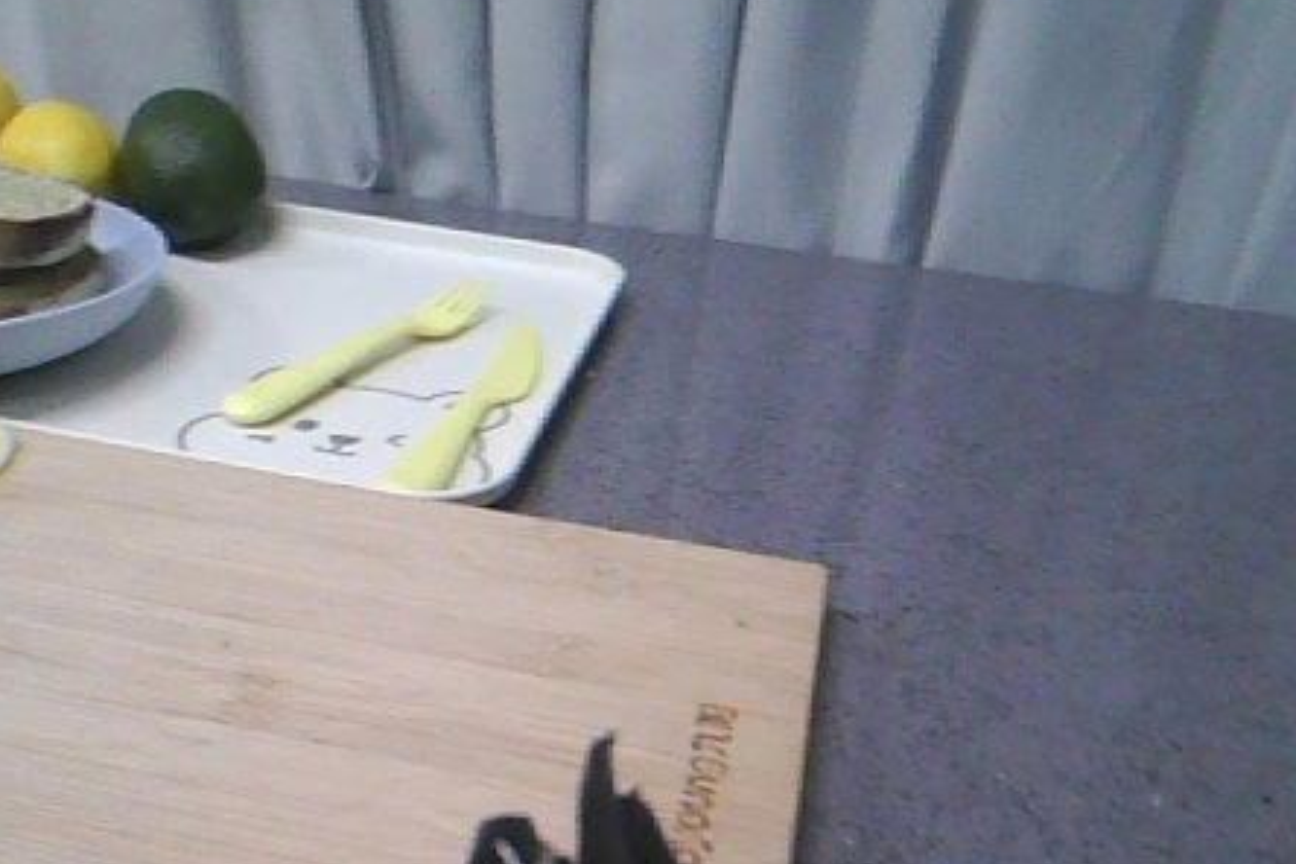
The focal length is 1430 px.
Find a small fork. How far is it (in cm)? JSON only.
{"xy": [450, 310], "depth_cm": 63.3}
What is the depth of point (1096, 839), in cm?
36.9
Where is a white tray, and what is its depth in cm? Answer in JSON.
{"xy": [232, 313], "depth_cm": 62.9}
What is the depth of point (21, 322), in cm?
50.2
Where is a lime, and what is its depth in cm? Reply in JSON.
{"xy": [191, 167], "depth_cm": 66.0}
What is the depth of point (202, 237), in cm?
67.8
